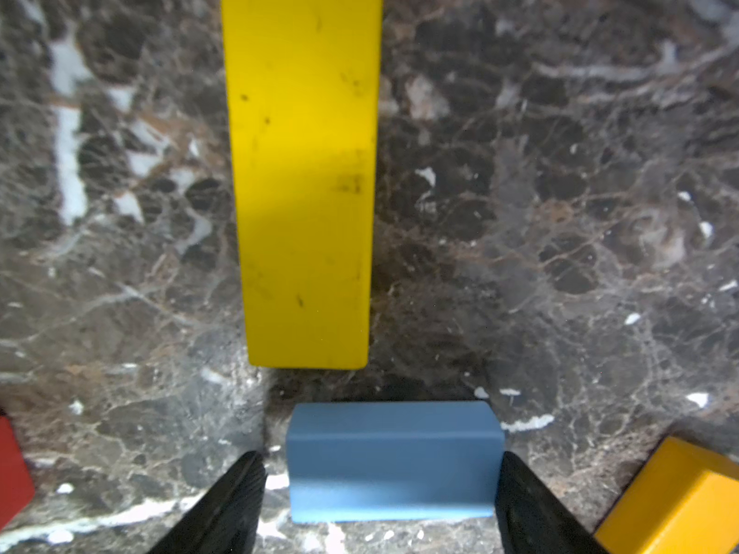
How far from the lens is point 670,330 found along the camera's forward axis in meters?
0.091

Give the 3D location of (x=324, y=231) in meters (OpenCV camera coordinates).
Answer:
(-0.010, -0.009, 0.067)

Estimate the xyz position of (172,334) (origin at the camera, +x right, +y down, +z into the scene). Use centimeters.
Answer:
(-5.5, 1.5, 8.9)

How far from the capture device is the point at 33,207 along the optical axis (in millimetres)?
79

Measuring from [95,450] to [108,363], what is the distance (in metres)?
0.031

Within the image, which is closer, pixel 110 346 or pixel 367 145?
pixel 367 145

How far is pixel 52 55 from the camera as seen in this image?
7.1 cm

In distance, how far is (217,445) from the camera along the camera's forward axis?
0.324 ft

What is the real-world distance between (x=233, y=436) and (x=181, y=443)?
0.017m

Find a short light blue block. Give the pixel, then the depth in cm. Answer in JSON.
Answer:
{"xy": [394, 460], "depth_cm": 7.8}

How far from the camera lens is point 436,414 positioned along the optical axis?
0.083m

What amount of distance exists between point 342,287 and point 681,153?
0.092 m

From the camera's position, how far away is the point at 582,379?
0.310ft

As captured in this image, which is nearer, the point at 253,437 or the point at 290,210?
the point at 290,210

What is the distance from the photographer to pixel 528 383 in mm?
94

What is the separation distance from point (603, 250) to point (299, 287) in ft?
0.270

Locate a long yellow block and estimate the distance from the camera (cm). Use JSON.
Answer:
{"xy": [303, 183], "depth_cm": 6.5}

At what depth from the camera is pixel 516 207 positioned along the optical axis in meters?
0.081
